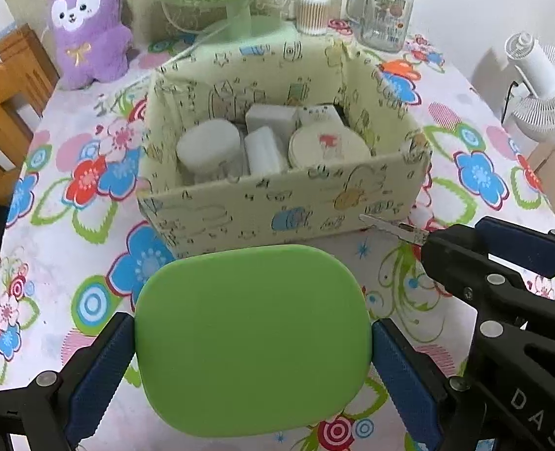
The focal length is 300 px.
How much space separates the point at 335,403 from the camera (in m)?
0.099

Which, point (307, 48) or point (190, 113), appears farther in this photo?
point (190, 113)

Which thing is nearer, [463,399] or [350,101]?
[463,399]

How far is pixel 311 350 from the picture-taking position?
4.04 inches

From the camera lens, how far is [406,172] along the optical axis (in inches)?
7.31

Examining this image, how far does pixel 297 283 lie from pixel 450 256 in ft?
0.217

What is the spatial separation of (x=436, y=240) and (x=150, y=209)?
15.7 centimetres

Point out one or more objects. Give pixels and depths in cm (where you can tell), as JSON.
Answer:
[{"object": "flat green rounded case", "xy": [253, 340], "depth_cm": 10.2}, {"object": "yellow patterned box", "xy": [282, 204], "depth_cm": 19.0}, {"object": "cotton-swab tub", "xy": [312, 10], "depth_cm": 39.0}, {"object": "white fan", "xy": [553, 97]}, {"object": "purple plush", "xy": [86, 23], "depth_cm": 29.3}]

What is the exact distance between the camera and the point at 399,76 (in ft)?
1.241

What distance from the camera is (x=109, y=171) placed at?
0.296 meters

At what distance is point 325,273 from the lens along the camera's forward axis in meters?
0.112

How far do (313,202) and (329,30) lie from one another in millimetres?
418

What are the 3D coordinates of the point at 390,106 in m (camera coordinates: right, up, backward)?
(0.090, 0.092, -0.212)

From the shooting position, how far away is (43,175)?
29.6cm

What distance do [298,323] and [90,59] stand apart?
46.3 cm

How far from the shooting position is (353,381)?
0.101 m

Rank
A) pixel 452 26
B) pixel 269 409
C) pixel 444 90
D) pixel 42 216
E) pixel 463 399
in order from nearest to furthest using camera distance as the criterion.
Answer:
pixel 463 399 → pixel 269 409 → pixel 42 216 → pixel 444 90 → pixel 452 26

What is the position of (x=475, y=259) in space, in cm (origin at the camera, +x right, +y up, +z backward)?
(7.7, -1.2, -9.8)
